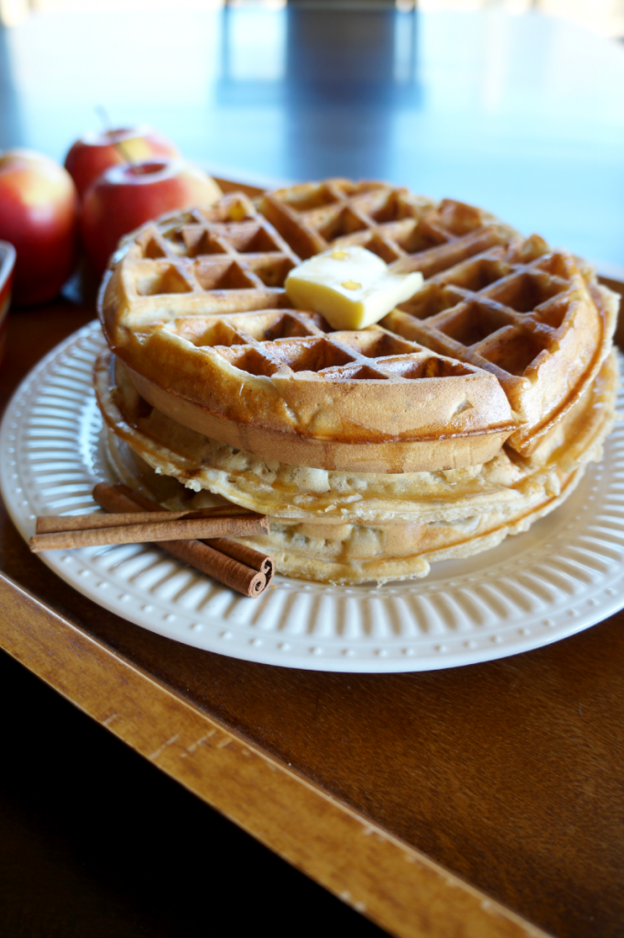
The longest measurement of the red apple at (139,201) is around 7cm.
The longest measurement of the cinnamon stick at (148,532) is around 8cm.
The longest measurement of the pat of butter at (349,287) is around 5cm.
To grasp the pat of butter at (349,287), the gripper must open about 3cm.
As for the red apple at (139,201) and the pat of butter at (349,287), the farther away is the red apple.
